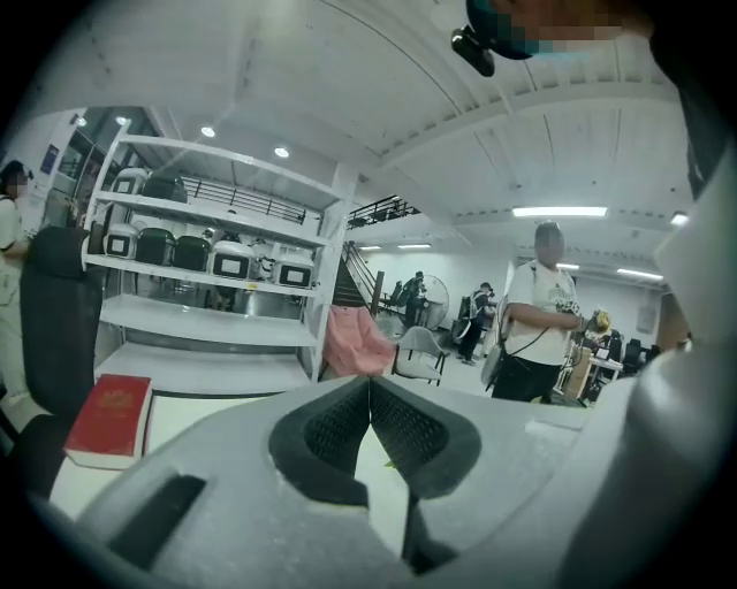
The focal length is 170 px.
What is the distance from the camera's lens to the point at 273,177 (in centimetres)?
113.5

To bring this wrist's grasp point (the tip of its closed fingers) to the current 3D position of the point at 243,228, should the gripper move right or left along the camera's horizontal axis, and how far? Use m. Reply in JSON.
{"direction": "left", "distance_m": 1.056}

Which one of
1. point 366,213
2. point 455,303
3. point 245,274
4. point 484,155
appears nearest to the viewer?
point 245,274

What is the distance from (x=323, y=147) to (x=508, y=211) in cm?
313.3

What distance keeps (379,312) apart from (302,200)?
15.052 ft

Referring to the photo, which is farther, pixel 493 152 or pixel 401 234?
pixel 401 234

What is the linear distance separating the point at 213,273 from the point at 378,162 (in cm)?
234.6

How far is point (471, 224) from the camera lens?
3.052 metres

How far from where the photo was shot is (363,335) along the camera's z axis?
204.7 cm

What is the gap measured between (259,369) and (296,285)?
97.1cm

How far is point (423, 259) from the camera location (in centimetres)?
503.5

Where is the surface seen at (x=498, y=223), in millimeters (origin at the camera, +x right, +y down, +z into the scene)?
(2401, -1239, 2704)

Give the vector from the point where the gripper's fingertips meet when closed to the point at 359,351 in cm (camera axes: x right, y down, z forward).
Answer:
(-11.0, 62.8, 175.8)

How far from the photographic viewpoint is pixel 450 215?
10.771 feet

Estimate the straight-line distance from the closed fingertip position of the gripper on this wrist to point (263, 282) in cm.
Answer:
133.4

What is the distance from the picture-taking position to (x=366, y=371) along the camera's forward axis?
1.512 m

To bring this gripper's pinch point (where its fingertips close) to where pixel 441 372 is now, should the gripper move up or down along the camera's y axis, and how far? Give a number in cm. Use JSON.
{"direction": "down", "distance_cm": 77.5}

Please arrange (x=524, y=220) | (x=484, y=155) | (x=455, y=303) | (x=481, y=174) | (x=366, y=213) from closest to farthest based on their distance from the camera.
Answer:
(x=484, y=155) → (x=481, y=174) → (x=524, y=220) → (x=455, y=303) → (x=366, y=213)

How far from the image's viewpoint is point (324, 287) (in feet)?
5.002

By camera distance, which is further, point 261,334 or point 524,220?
point 524,220

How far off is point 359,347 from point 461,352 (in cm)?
270.7

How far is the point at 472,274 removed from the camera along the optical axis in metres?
3.997

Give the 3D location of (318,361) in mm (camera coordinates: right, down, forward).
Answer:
(-460, 654, 1486)

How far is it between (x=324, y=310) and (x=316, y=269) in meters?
0.543

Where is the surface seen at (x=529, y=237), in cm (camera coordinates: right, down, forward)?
(347.1, -114.3, 291.5)

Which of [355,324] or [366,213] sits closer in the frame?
[355,324]

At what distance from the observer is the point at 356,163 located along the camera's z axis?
6.485ft
